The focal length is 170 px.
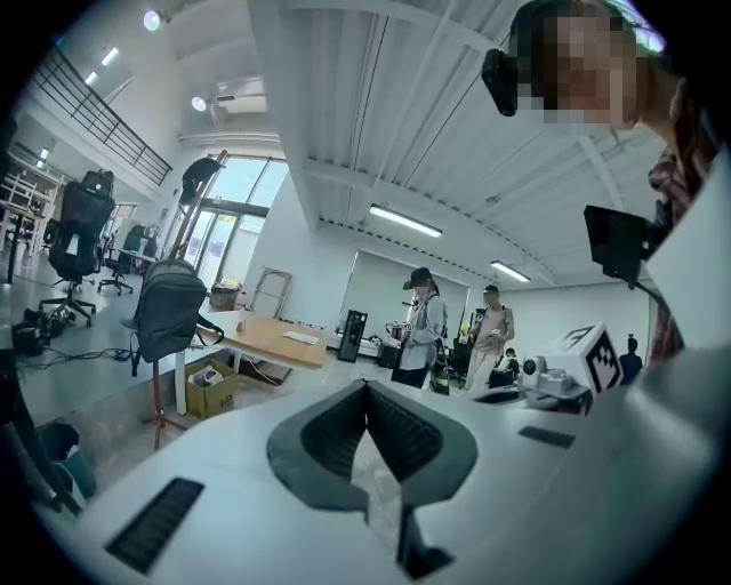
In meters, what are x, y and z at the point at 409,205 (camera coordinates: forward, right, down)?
(2.354, 0.679, -1.317)

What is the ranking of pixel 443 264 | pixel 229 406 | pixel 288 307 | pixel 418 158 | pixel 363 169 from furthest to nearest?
pixel 443 264
pixel 288 307
pixel 363 169
pixel 418 158
pixel 229 406

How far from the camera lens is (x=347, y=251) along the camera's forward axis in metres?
4.007

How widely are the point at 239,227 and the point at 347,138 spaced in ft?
12.959

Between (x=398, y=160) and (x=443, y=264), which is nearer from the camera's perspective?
(x=398, y=160)

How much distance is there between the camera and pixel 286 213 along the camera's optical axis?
12.387 feet

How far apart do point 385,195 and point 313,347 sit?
2.198 m

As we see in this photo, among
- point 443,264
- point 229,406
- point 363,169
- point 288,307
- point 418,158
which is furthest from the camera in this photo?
point 443,264

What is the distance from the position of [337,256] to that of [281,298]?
1.607 metres

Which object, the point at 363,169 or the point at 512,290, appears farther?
the point at 512,290

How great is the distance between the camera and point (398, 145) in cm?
152.7

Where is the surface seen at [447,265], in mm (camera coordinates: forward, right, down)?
(4396, 2266, -766)

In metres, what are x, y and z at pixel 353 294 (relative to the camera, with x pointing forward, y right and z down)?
(4.076, -0.239, 0.010)

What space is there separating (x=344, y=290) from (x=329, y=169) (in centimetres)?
252.4

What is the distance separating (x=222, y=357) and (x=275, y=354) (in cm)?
130.9

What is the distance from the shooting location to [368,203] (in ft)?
9.201

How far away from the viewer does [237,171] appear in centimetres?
387.6

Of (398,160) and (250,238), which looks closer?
(398,160)

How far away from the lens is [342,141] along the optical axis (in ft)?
5.347

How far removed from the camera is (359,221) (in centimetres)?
291.2

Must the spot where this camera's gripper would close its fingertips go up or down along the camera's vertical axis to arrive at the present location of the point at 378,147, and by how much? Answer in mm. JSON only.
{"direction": "up", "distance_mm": 1728}

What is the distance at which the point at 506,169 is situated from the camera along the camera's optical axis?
1.285 metres

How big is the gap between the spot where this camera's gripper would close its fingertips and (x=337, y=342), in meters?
3.930

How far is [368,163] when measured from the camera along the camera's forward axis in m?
1.925

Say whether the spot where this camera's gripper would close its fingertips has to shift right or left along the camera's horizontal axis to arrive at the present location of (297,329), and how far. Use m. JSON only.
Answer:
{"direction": "left", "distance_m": 0.649}

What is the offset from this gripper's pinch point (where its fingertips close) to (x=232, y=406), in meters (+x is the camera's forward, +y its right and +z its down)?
(1.041, -1.168, 0.944)

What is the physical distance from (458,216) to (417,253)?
1.944 m
